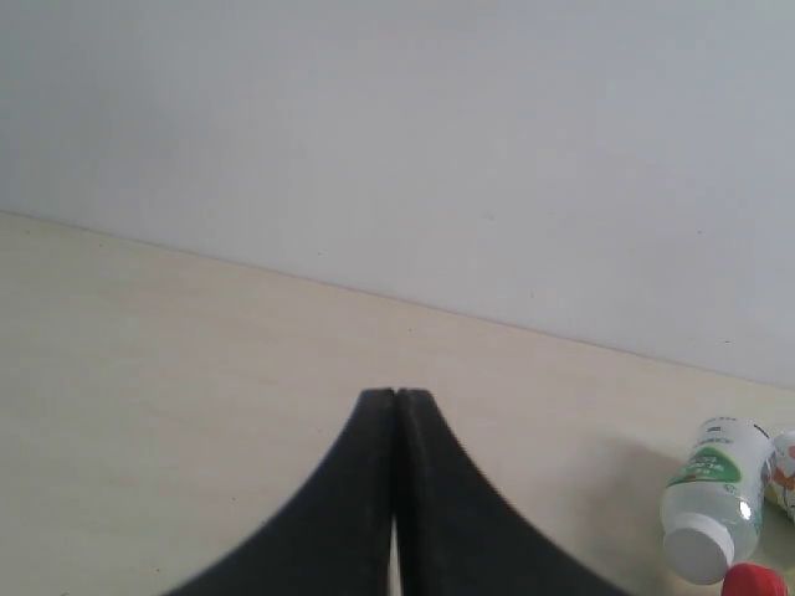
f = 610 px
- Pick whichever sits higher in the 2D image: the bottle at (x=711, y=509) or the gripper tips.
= the gripper tips
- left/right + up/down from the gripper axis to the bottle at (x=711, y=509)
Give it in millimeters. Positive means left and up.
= -208, -222
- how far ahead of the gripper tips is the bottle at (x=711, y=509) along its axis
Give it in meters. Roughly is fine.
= 0.23
